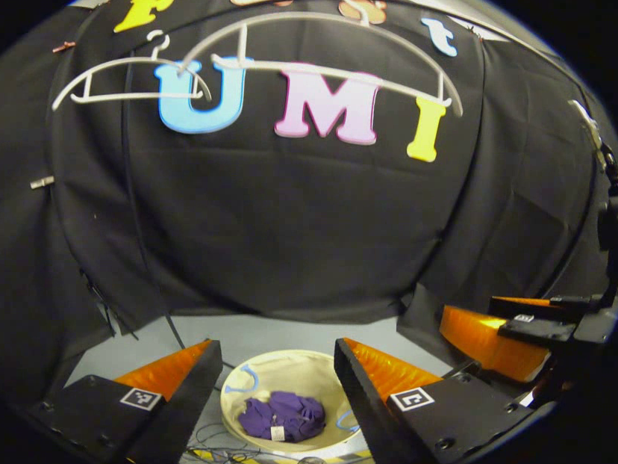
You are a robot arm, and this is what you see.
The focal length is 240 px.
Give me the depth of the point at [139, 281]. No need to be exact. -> 37 inches
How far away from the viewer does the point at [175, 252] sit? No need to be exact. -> 33 inches
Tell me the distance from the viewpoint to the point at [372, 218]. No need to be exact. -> 36 inches
